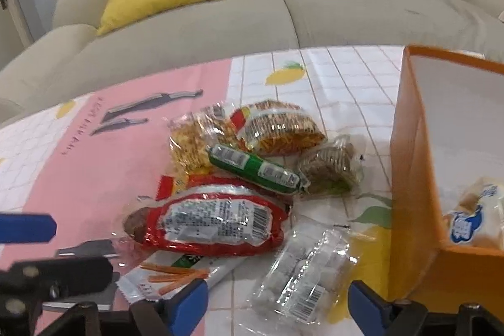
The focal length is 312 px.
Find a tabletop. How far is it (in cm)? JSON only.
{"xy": [88, 181], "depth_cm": 33.6}
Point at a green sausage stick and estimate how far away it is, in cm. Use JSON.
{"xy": [257, 168], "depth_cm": 25.5}
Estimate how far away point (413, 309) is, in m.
0.09
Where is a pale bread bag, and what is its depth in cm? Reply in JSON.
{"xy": [487, 214], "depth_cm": 16.9}
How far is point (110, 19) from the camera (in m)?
0.76
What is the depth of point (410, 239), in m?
0.17
